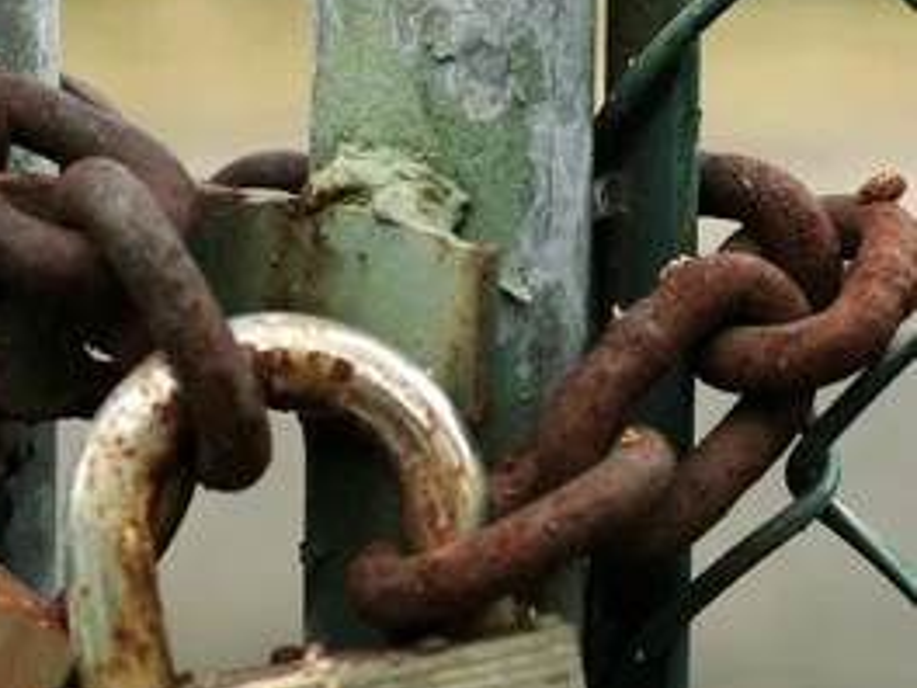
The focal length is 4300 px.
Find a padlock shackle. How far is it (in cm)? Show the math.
Position in the image: (161, 446)
Edge pixels: (67, 582), (425, 377)
Span in pixels = √((425 − 67)² + (582 − 377)²) = 413 px
Actual span ≈ 4.5 cm
Distance = focal length × actual span ÷ span in pixels = 4300 × 4.5 ÷ 413 = 46.9 cm
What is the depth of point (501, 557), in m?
0.464
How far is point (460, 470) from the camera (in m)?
0.473
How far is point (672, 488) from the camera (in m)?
0.483
